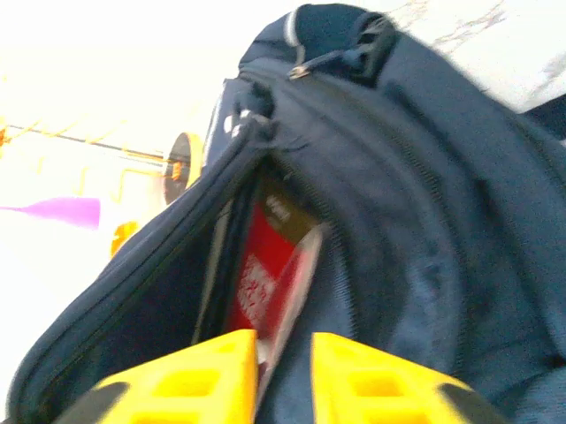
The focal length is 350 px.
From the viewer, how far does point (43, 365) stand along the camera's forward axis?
135mm

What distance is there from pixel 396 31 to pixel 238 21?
35.6 centimetres

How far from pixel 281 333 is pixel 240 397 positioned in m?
0.123

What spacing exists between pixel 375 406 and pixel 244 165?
0.126m

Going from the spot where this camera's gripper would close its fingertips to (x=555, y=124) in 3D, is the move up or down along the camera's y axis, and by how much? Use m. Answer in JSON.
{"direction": "up", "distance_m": 0.088}

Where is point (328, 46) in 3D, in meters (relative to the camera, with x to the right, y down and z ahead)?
(0.033, -0.121, 0.248)

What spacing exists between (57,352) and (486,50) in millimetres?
298

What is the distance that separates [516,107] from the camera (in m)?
0.215

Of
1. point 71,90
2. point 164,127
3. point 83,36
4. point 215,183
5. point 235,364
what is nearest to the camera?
point 235,364

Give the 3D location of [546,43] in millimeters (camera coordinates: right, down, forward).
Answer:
(157, -102, 206)

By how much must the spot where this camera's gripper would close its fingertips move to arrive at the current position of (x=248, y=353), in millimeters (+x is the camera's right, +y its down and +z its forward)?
(-8, -5, -17)

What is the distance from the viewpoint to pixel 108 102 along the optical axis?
0.647 m

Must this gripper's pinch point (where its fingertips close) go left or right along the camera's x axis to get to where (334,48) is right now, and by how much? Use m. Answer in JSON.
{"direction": "right", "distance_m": 0.036}

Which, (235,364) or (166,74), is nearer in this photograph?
(235,364)

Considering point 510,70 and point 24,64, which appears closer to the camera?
point 510,70

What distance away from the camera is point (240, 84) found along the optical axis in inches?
11.42

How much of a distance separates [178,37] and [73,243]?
49.2 centimetres

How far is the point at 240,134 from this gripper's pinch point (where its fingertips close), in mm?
106

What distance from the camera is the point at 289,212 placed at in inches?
7.32

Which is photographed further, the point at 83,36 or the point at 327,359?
the point at 83,36

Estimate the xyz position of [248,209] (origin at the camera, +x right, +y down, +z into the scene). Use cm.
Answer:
(-2.1, -0.3, 21.6)

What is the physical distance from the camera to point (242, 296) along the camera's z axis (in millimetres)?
222

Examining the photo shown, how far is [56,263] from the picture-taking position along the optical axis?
706mm

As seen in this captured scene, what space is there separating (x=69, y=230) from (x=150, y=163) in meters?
0.200

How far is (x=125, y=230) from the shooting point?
59.1 centimetres

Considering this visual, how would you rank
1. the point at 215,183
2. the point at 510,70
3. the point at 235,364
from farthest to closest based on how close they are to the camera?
1. the point at 510,70
2. the point at 215,183
3. the point at 235,364

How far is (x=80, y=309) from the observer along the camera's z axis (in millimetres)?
138
